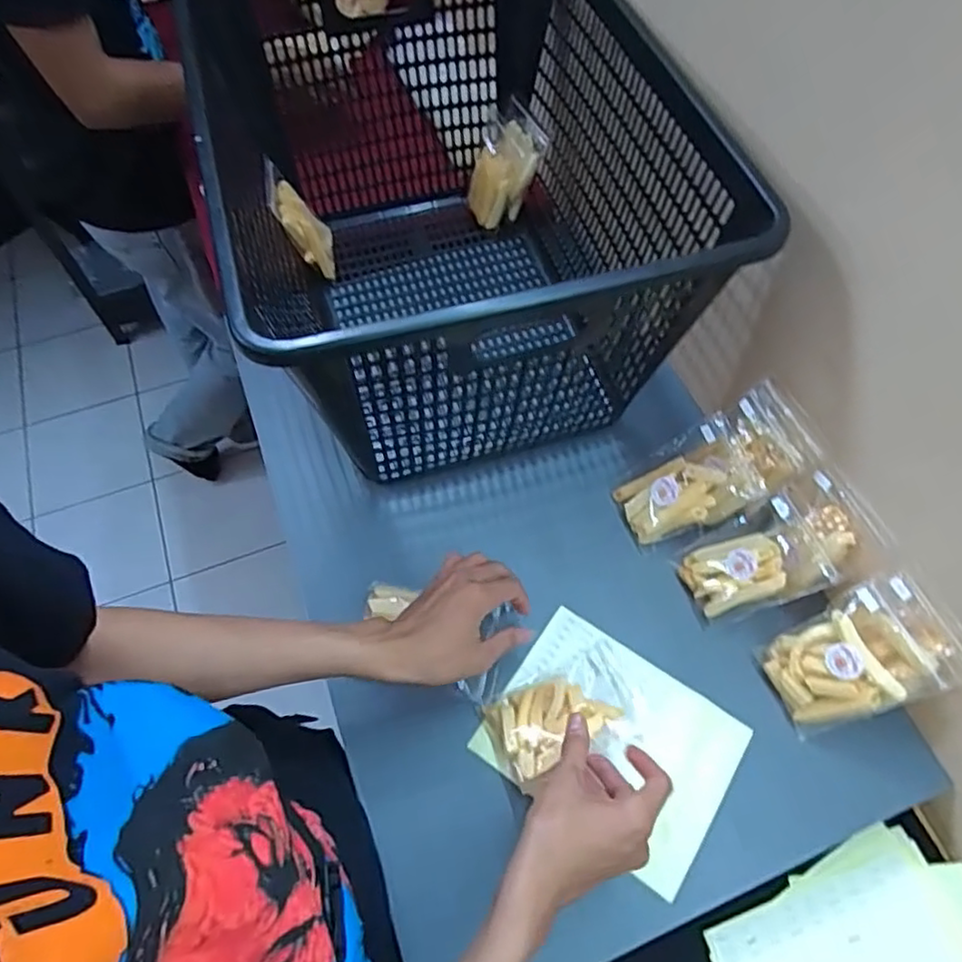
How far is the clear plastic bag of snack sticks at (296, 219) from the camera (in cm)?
83.7
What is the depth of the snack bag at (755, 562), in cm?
64.2
